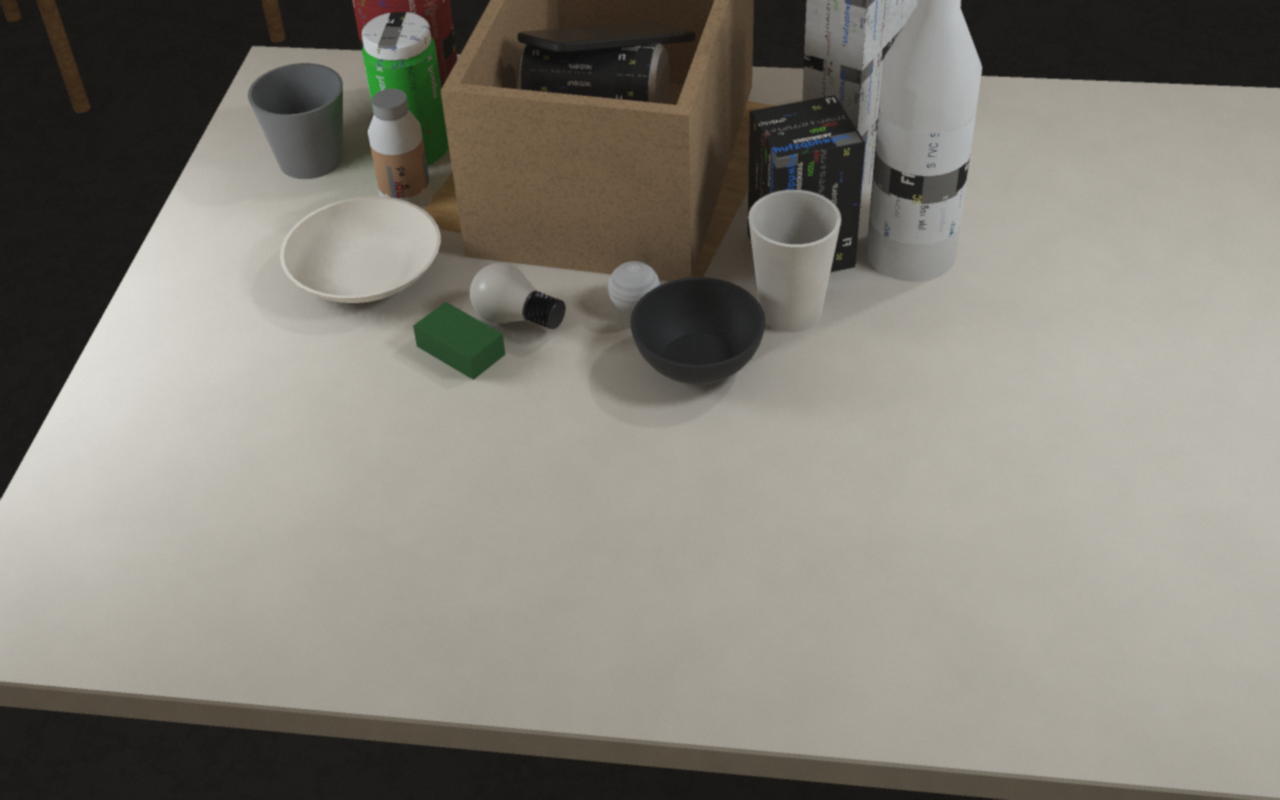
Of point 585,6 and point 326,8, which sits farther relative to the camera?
point 326,8

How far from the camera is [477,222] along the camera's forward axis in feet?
4.35

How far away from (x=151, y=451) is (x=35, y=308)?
1.32 meters

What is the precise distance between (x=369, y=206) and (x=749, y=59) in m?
0.39

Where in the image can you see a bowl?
(697, 329)

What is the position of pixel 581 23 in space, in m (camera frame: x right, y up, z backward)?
(-0.056, 0.362, -1.505)

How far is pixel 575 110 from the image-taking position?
4.006 ft

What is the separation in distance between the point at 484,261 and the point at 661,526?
13.38 inches

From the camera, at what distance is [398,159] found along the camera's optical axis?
1.36 metres

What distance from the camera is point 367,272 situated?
1341 millimetres

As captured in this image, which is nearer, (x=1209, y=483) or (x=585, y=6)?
(x=1209, y=483)

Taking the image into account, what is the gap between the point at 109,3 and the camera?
3.03m

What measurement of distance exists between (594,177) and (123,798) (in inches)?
38.82

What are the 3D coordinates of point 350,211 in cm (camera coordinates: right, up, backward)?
(-25.4, 16.6, -137.4)

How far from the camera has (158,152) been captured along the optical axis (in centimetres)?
267.5

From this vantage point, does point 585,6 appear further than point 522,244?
Yes

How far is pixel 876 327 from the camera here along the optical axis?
4.182 feet

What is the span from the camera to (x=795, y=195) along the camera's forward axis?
1248mm
